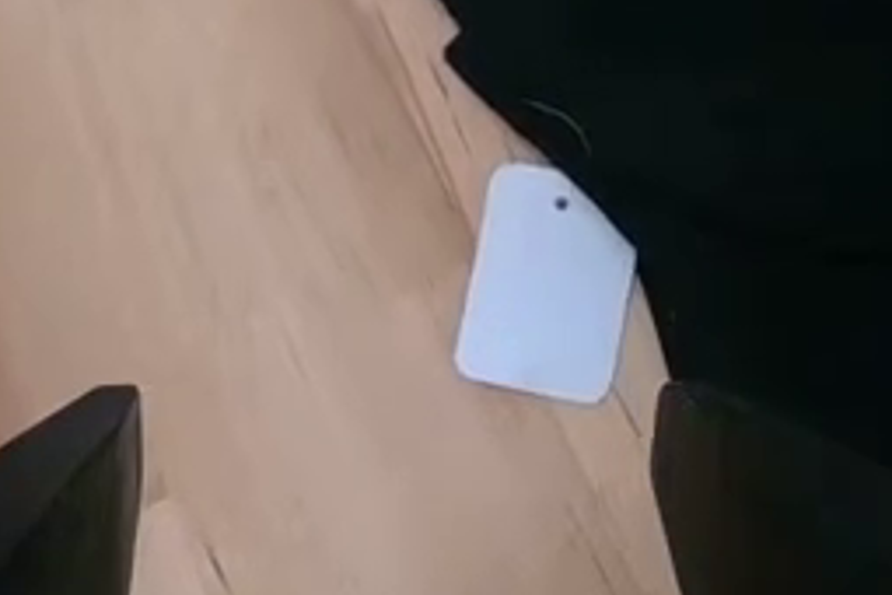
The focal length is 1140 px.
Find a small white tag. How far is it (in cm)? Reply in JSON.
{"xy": [547, 281], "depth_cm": 26.2}
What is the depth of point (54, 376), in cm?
30.1
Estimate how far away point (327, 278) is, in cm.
28.2
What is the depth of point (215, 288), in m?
0.292
